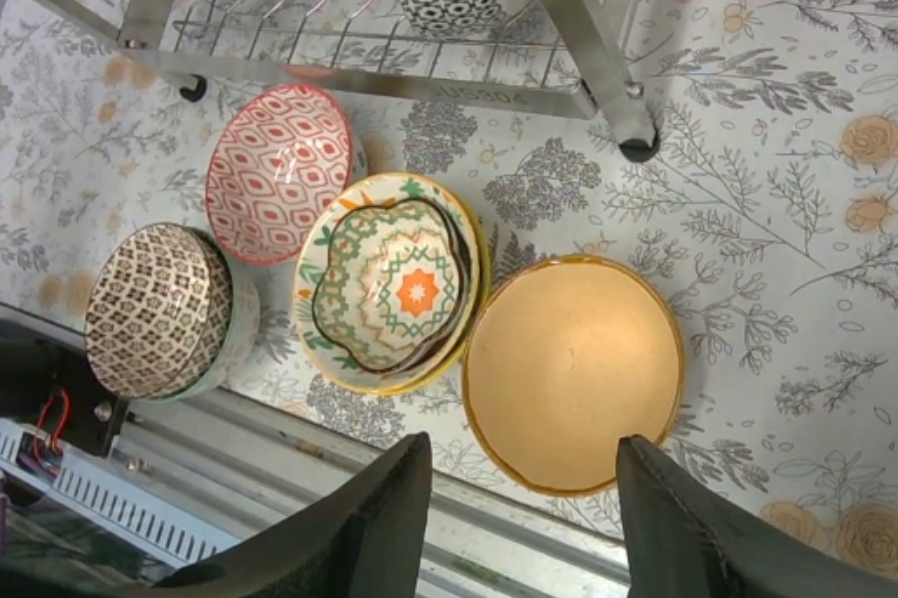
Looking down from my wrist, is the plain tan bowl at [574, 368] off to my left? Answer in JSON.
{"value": false}

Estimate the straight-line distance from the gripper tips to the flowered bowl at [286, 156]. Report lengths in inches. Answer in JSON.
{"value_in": 14.9}

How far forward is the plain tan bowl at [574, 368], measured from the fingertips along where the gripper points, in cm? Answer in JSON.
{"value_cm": 14.8}

